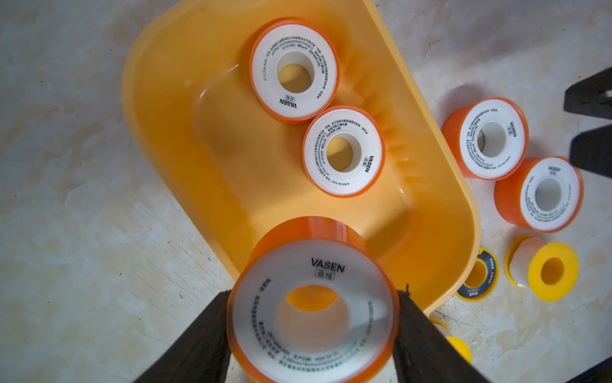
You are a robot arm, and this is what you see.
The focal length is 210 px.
In this image, is the orange sealing tape roll at (290, 43) narrower than 3 cm?
=> No
Estimate the distance between the camera and the orange sealing tape roll at (290, 43).
=> Roughly 16.3 cm
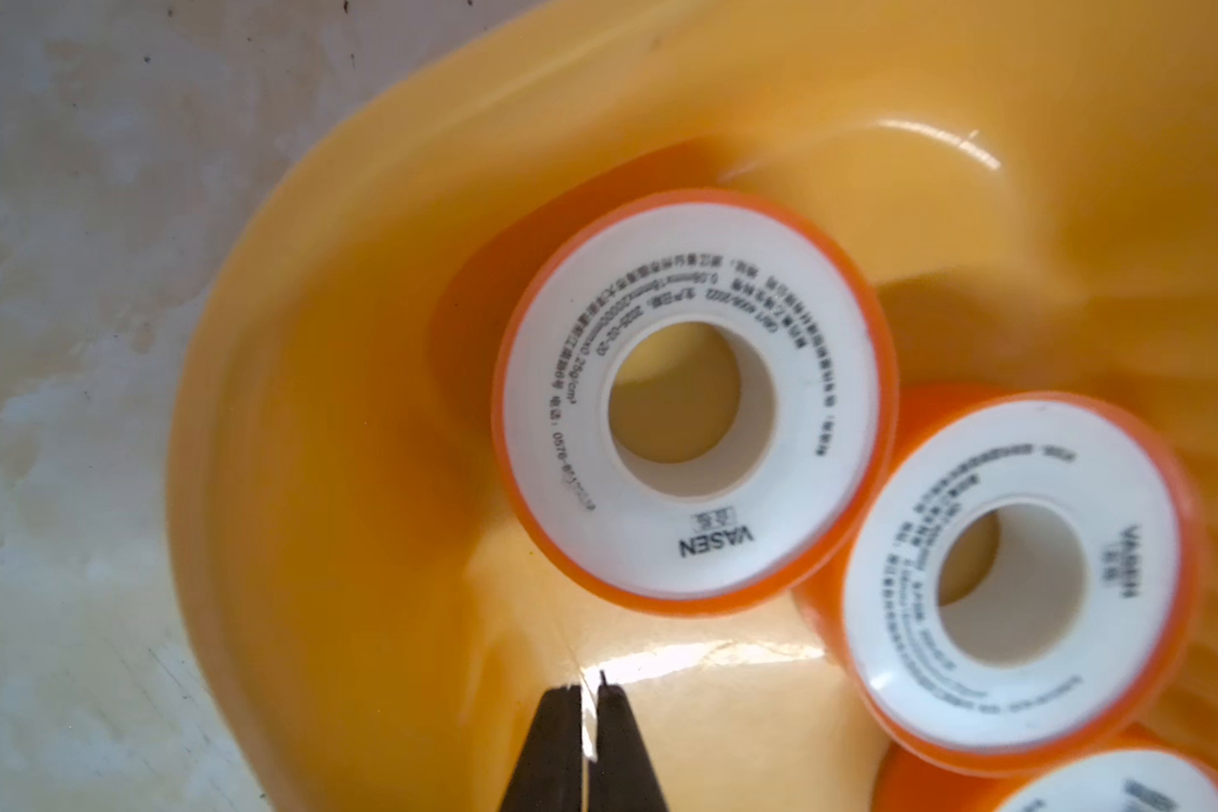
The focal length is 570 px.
Estimate the distance between the camera and the orange sealing tape roll at (701, 533).
=> Roughly 10.5 cm
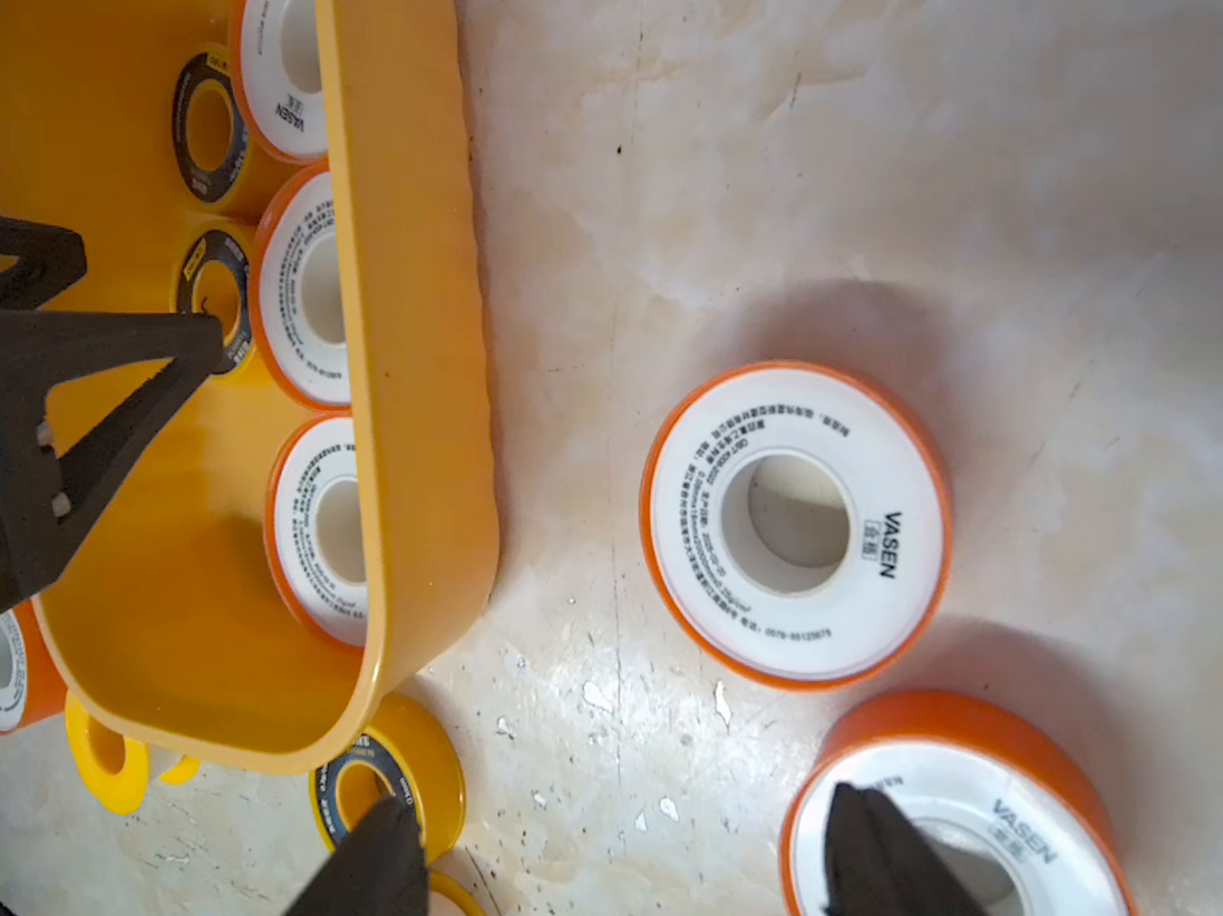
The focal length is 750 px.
Estimate the distance between the camera and the roll at (797, 490).
=> Roughly 19.4 cm
